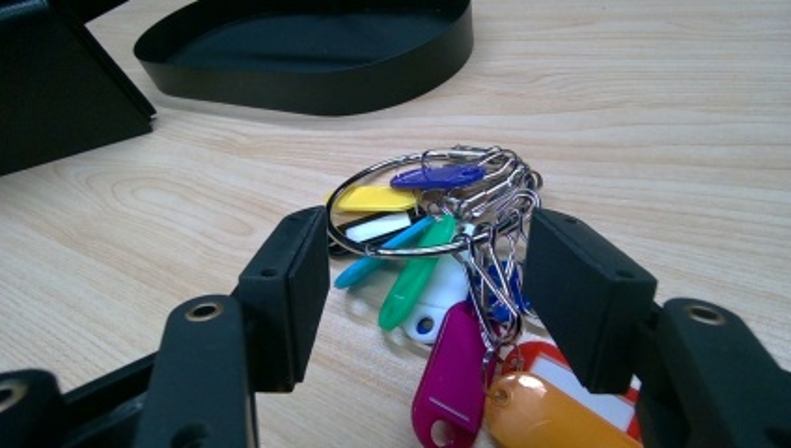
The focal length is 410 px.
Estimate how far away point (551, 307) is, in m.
0.089
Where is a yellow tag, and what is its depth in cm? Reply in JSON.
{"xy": [366, 198], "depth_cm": 18.7}
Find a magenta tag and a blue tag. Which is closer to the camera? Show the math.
Magenta tag: pixel (448, 396), depth ≈ 11.7 cm
Blue tag: pixel (443, 178), depth ≈ 17.2 cm
Comparison: 11.7 < 17.2
Answer: magenta tag
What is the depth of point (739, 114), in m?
0.187
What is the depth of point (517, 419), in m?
0.109
